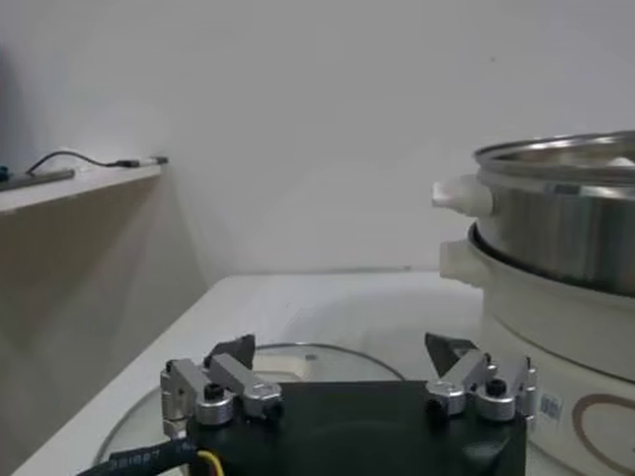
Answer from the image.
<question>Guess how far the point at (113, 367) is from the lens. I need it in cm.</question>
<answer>About 88.1 centimeters</answer>
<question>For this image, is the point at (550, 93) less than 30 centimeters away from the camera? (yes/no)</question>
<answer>No</answer>
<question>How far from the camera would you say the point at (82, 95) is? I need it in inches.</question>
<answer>About 29.3 inches</answer>
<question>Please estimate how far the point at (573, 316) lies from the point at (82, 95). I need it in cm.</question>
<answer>About 80.7 centimeters</answer>
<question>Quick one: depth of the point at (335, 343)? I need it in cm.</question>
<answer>About 50.6 centimeters</answer>
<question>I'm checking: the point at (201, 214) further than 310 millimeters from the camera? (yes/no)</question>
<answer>Yes</answer>
